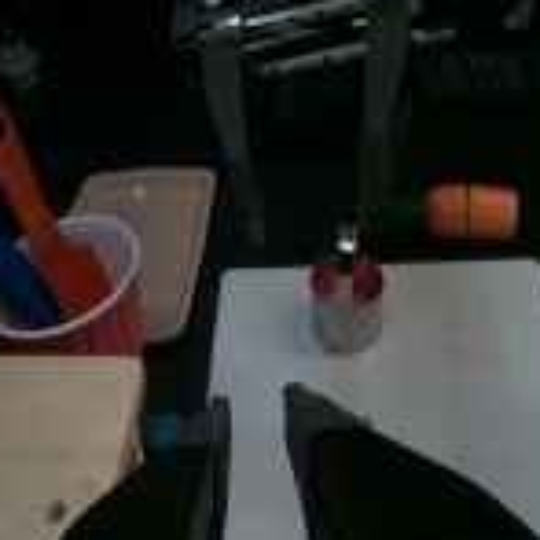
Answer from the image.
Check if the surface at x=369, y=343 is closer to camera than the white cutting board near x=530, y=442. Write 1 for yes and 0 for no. 0
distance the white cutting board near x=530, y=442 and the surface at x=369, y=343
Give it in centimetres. 11.7 centimetres
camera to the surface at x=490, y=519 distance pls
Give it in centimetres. 8.0 centimetres
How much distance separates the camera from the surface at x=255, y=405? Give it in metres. 0.396 metres
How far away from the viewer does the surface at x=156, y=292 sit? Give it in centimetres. 48.7 centimetres
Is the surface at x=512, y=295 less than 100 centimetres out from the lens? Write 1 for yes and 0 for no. 1
